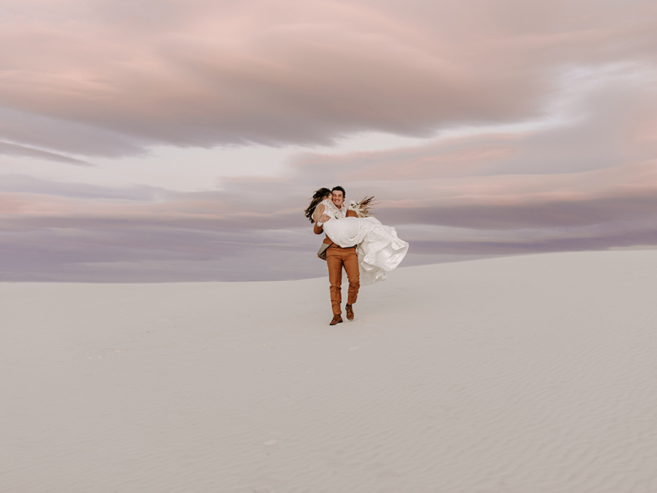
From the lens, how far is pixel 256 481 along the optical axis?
3.86 meters

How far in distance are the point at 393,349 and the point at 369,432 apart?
2924mm

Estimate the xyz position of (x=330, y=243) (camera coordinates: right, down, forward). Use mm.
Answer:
(46, -64, 9673)

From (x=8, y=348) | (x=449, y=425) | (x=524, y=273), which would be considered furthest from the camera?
(x=524, y=273)

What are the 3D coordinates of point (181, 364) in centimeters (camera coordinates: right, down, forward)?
(-228, 183, 788)

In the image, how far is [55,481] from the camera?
418cm

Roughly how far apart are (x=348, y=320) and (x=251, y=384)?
380 centimetres

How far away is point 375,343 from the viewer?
7.90m

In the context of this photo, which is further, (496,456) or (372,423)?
(372,423)

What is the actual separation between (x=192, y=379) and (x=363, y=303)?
5.67 meters

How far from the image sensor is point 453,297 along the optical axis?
11.8 m

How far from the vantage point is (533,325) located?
335 inches

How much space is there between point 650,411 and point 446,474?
7.94 ft

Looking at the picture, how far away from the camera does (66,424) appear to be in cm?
559

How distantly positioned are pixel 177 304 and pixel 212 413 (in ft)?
35.1

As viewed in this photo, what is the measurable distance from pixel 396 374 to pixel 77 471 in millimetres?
3588

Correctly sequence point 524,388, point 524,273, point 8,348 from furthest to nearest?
point 524,273
point 8,348
point 524,388

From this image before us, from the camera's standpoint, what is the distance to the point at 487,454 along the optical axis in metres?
4.09

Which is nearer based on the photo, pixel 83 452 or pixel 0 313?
pixel 83 452

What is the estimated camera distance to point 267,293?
55.3ft

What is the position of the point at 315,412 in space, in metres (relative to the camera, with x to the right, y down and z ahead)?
(-0.14, 1.74, 5.30)

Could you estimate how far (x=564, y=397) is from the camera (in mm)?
5250

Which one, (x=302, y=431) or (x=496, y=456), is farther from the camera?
(x=302, y=431)
